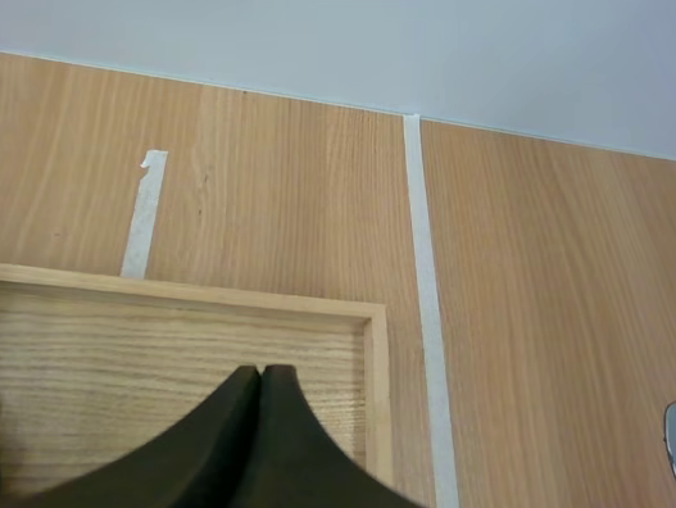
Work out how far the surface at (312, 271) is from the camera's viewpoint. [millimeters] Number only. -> 281
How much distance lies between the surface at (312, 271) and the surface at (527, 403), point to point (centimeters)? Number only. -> 14.0
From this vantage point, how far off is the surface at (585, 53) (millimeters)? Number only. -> 305
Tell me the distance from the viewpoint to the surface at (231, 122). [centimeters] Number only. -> 31.3
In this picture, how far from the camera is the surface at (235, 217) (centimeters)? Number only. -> 28.4
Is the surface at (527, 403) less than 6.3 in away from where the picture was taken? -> Nope.
